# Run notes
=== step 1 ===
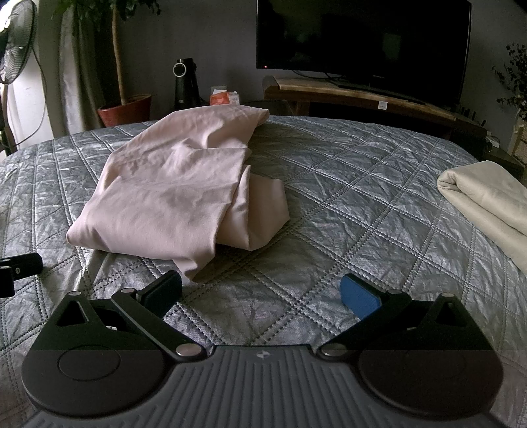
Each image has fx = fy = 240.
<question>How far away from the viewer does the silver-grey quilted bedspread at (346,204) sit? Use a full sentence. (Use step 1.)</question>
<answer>The distance from the camera to the silver-grey quilted bedspread at (346,204) is 0.254 meters.</answer>
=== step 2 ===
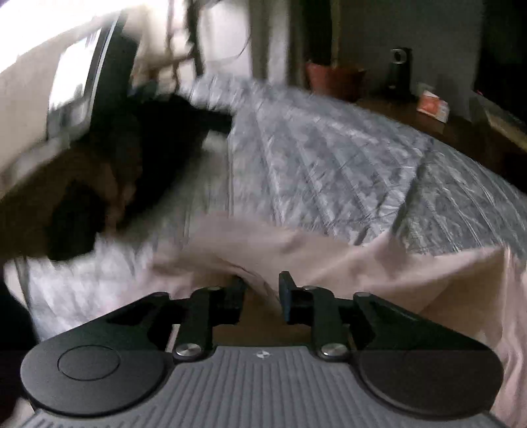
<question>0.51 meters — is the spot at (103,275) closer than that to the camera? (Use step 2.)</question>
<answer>yep</answer>
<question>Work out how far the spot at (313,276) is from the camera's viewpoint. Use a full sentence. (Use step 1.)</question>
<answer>The distance between the lens and the spot at (313,276) is 0.183 meters.</answer>
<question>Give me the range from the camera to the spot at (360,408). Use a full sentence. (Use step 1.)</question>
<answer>From the lens, the spot at (360,408) is about 0.039 meters away.</answer>
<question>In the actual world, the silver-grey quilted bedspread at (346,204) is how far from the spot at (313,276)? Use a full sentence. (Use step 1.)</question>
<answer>The vector from the silver-grey quilted bedspread at (346,204) to the spot at (313,276) has a length of 0.107 meters.</answer>
